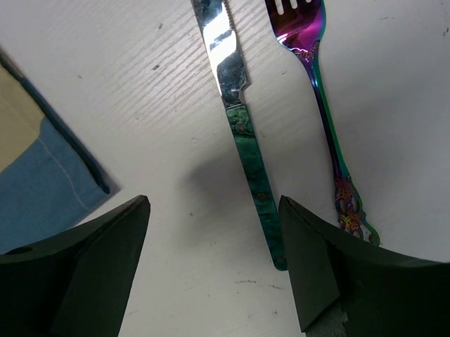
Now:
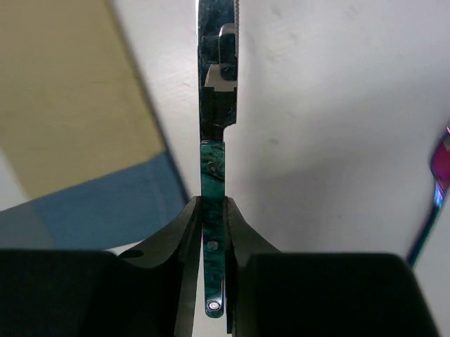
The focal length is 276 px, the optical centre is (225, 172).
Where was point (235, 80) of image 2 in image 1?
moved
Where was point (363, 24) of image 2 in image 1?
out of view
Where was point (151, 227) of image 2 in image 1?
[74, 209]
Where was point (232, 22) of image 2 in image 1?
moved
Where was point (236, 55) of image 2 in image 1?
moved
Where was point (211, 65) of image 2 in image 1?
moved
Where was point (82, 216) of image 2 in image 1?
[9, 219]
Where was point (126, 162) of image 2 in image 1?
[19, 146]
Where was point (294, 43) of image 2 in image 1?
out of view
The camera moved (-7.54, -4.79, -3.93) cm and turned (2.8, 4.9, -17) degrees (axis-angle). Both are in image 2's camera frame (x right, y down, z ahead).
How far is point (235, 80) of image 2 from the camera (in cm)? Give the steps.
Match in image 1: it moved, so can't triangulate
Depth by eye ≈ 11.9 cm
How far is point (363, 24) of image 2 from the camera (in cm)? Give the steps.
Match in image 1: out of view, so can't triangulate
Depth by eye ≈ 17.1 cm
